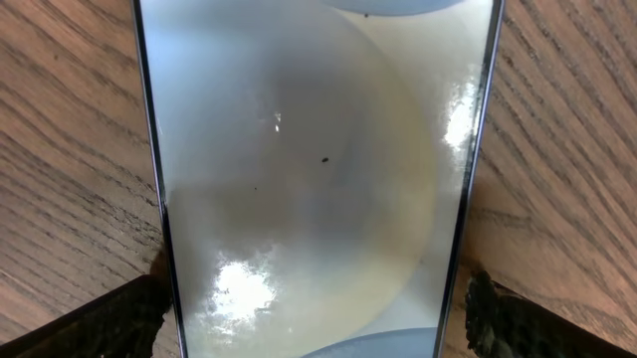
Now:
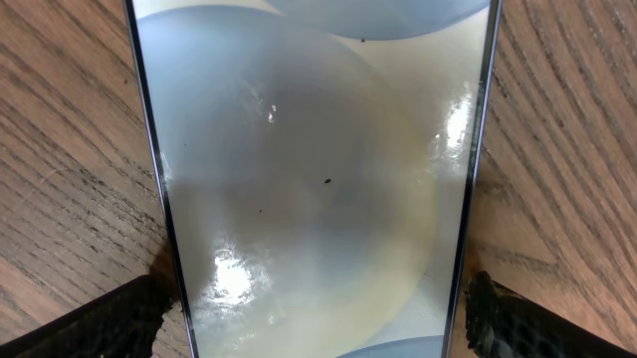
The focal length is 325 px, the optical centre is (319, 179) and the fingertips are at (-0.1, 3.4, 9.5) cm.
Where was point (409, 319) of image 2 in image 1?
[403, 309]
